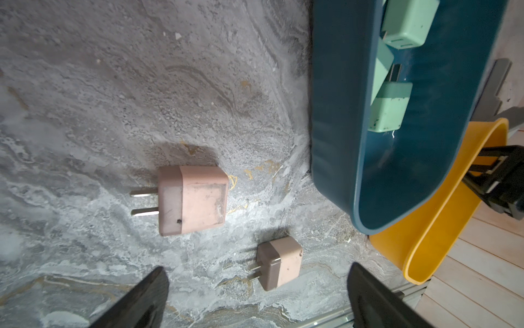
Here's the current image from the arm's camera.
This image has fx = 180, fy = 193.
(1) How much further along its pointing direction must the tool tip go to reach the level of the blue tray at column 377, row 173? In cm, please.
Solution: 14.1 cm
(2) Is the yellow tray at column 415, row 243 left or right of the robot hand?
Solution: Right
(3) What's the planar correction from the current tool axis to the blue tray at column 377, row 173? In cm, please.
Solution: Right by 15.2 cm / down by 2.4 cm
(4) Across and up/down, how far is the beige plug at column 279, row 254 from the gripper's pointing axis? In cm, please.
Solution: Right by 2.1 cm / down by 6.9 cm
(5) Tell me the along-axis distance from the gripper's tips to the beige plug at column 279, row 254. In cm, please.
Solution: 6.5 cm
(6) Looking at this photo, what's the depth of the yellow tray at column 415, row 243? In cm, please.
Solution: 23.0 cm
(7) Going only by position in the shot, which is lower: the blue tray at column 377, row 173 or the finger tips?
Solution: The finger tips
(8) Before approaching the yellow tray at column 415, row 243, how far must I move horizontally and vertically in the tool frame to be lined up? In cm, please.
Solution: Right by 19.9 cm / down by 9.6 cm
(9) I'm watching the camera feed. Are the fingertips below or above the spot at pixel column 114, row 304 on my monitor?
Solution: Above
